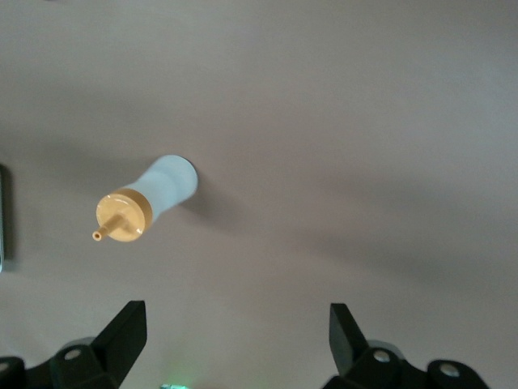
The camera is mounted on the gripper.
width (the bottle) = 5 cm
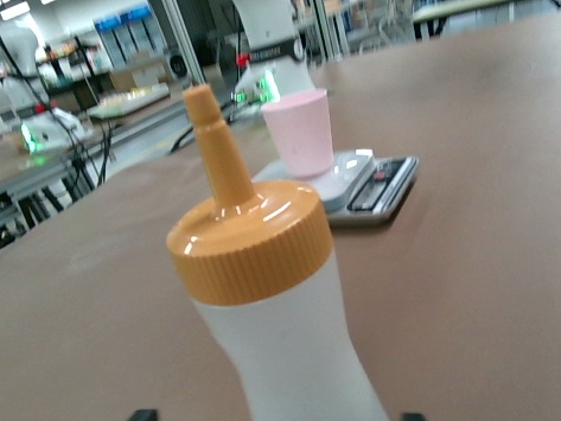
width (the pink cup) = 6 cm
